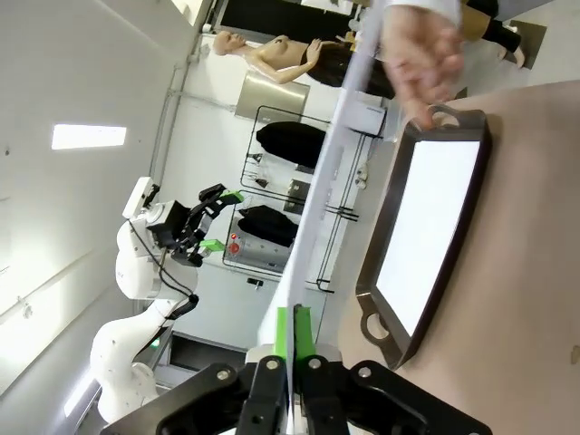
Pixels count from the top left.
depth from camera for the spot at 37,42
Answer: 1.36 m
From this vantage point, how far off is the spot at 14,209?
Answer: 1.61 m
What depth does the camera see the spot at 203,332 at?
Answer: 4.63 m
